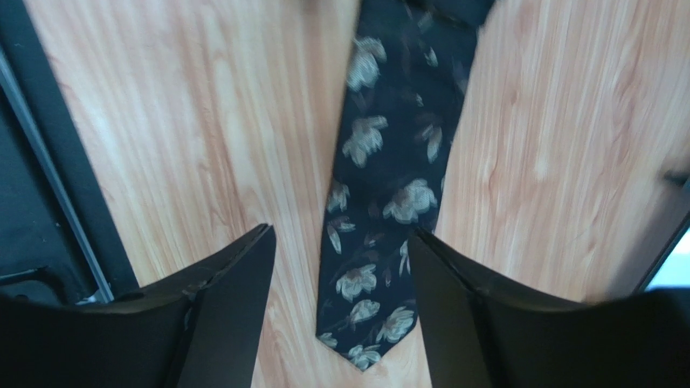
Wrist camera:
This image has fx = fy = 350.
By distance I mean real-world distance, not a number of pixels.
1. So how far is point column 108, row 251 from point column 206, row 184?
Roughly 7.0 cm
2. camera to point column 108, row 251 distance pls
Roughly 20.0 cm
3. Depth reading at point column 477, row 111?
Roughly 23.1 cm
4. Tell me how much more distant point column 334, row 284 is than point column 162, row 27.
Roughly 8.7 cm
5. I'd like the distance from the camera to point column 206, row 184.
Roughly 20.0 cm
